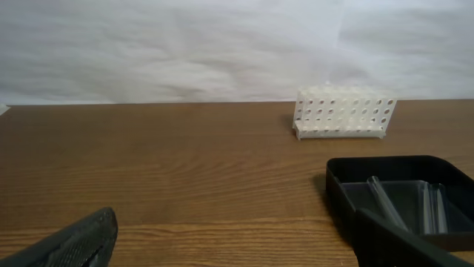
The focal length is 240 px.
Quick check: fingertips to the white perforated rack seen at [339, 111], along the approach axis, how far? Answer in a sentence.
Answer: Moving straight along its axis, the tool tip reaches the level of the white perforated rack seen at [339, 111] after 36.4 centimetres.
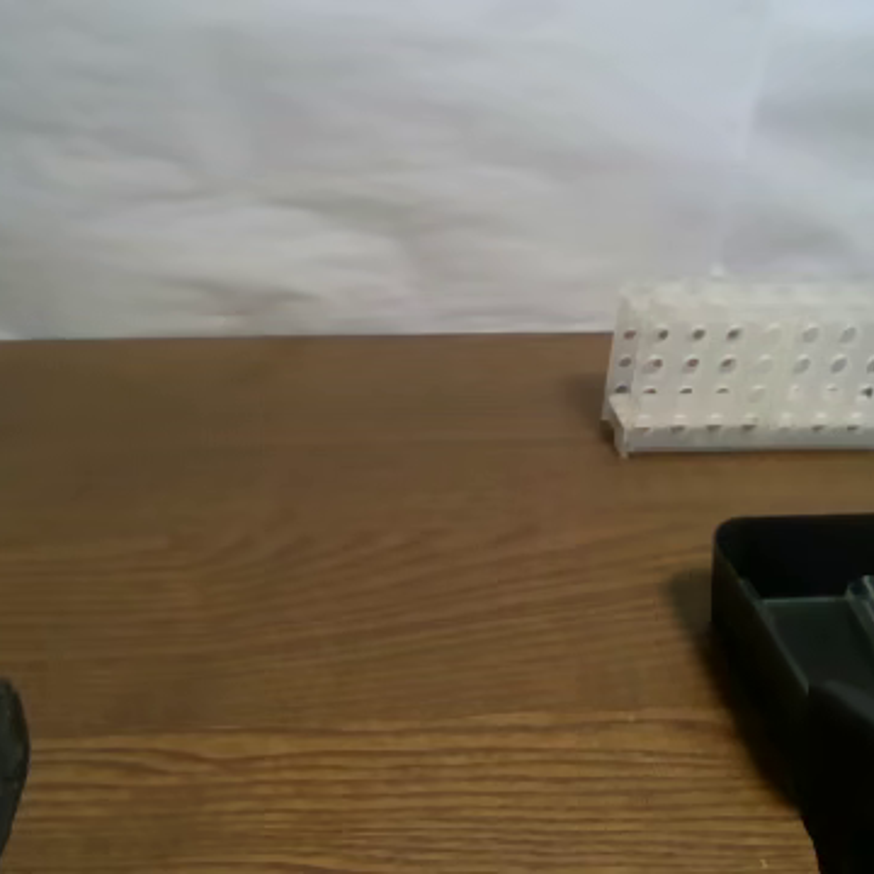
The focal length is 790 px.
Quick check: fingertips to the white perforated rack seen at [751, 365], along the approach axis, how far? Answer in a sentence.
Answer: Moving straight along its axis, the tool tip reaches the level of the white perforated rack seen at [751, 365] after 36.4 centimetres.
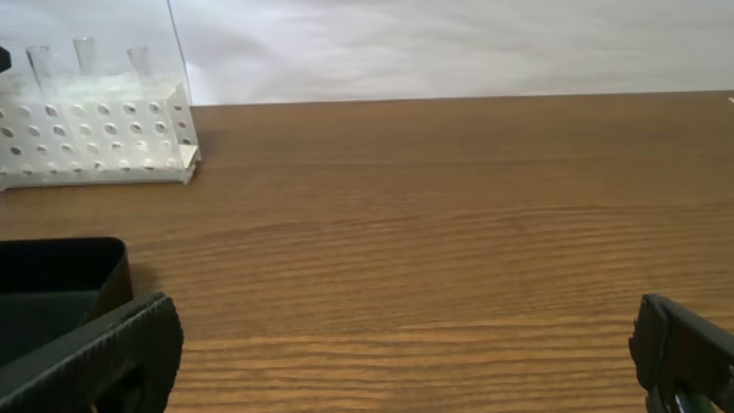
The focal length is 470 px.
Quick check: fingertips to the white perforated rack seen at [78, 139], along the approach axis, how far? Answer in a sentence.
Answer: Moving straight along its axis, the tool tip reaches the level of the white perforated rack seen at [78, 139] after 28.5 centimetres.
